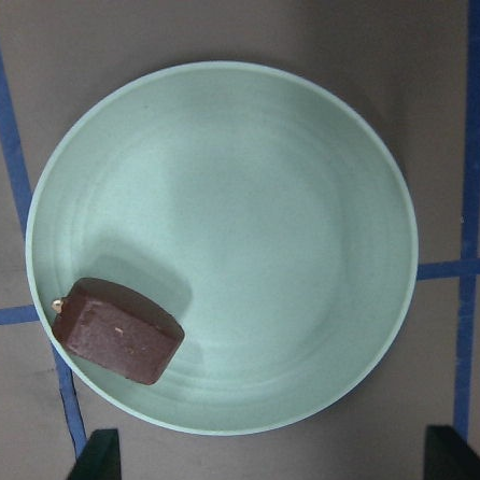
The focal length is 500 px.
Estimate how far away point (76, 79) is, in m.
0.250
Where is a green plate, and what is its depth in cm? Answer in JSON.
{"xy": [223, 188], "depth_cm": 26.6}
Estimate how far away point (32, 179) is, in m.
0.264
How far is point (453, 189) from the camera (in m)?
0.272
